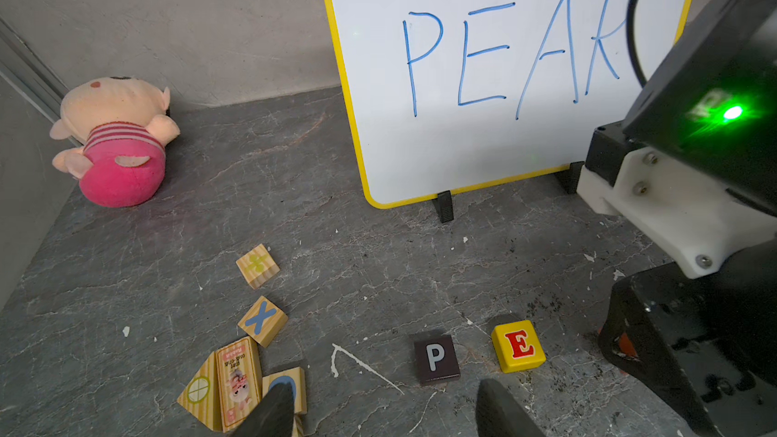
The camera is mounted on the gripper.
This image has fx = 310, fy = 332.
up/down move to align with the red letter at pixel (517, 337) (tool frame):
down: 8.6 centimetres
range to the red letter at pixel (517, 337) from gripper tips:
17.3 centimetres
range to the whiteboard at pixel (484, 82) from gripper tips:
25.8 centimetres
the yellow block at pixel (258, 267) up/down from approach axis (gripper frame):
down: 7.6 centimetres
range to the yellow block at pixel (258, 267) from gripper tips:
23.4 centimetres
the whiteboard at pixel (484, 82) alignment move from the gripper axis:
right: 8.7 centimetres / up: 7.3 centimetres
